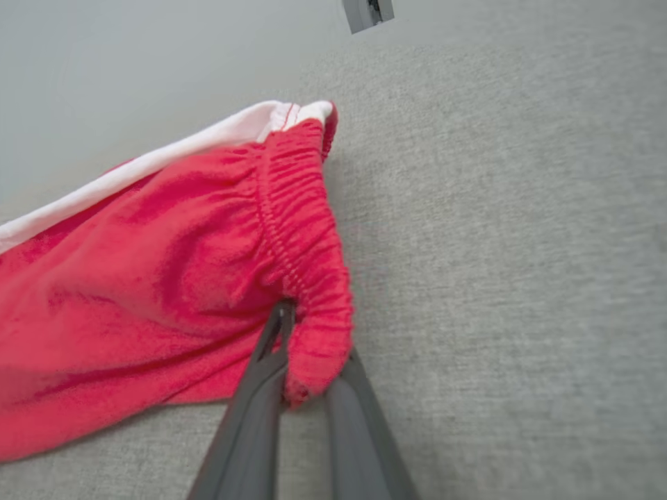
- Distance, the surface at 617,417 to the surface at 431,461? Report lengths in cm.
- 4 cm.
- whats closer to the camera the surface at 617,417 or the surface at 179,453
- The surface at 617,417.
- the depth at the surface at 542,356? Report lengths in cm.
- 9 cm.
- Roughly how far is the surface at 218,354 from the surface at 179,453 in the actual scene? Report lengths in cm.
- 3 cm.
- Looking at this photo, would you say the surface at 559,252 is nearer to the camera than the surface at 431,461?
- No.
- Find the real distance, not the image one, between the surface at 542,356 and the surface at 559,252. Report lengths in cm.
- 3 cm.
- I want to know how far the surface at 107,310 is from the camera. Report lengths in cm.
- 12 cm.
